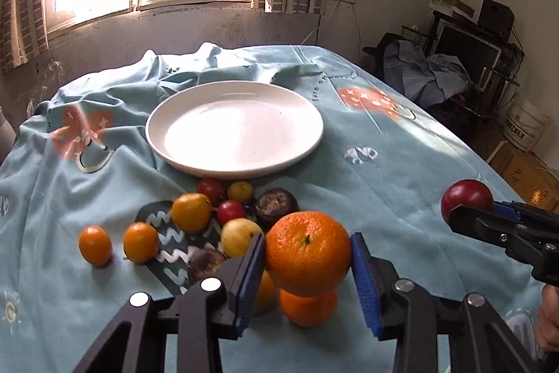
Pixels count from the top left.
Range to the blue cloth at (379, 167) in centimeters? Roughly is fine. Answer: 34
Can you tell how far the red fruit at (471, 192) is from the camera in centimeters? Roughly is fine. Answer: 13
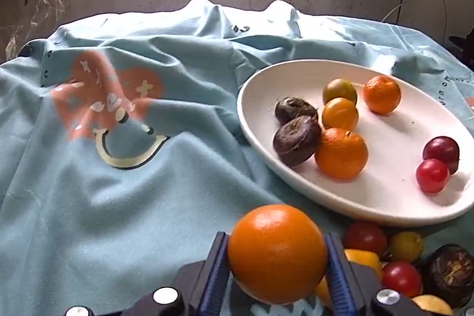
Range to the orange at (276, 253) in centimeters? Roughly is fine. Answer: 10
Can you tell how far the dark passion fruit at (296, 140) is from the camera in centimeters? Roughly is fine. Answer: 23
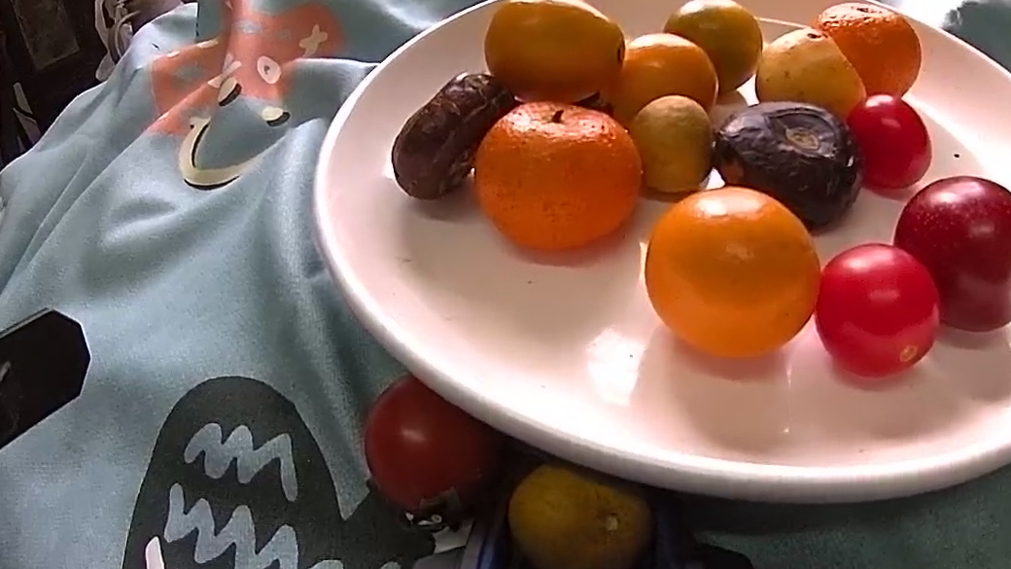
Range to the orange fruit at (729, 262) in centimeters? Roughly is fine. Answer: 12
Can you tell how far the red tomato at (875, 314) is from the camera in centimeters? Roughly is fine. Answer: 12
